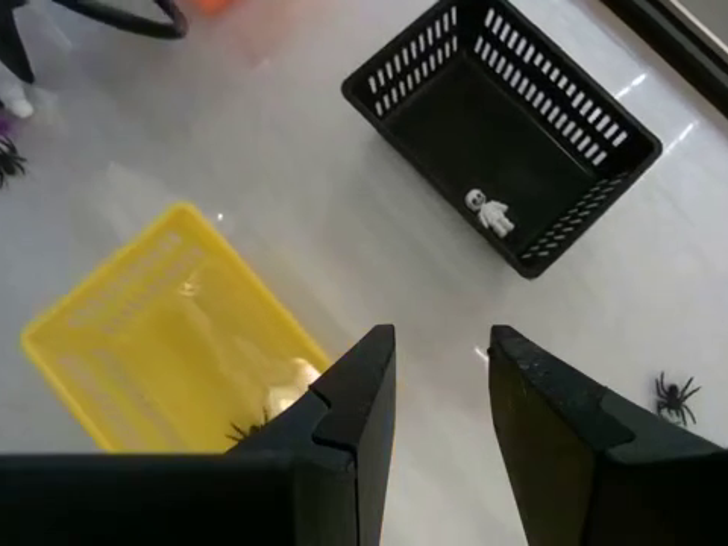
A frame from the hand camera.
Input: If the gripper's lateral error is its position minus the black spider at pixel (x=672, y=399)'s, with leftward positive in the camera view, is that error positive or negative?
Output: Positive.
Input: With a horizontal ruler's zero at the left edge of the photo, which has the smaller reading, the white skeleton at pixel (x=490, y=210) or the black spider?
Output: The white skeleton.
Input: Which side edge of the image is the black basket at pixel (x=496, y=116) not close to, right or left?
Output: Left.
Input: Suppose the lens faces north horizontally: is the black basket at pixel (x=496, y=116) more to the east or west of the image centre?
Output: East.
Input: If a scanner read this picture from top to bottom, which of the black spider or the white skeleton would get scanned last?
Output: The black spider.
